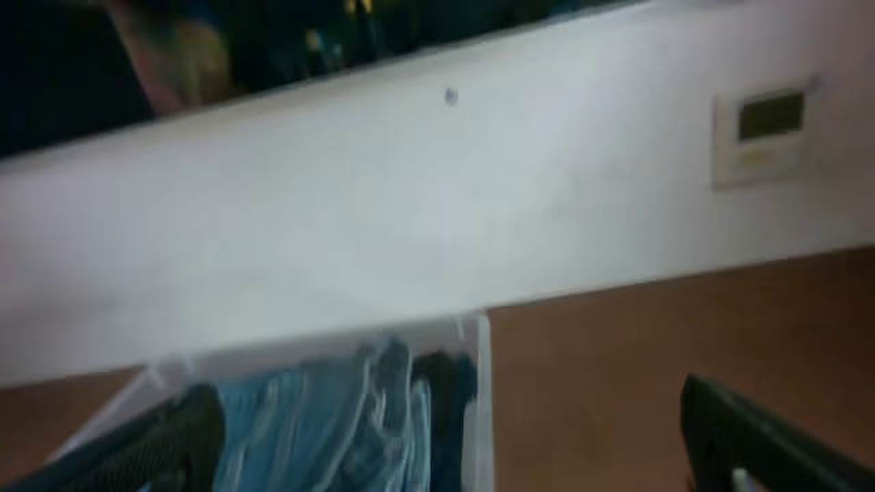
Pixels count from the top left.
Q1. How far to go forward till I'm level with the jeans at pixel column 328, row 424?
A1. 192mm

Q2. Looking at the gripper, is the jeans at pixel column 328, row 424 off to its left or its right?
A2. left

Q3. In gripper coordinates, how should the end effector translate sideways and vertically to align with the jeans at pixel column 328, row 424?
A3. left by 86mm, then down by 209mm

